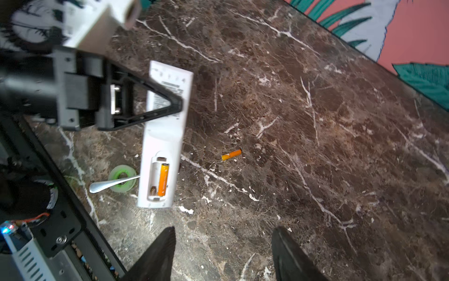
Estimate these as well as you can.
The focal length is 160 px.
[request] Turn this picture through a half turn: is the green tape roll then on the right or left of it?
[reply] Right
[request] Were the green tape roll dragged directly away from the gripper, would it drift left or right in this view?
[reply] Left
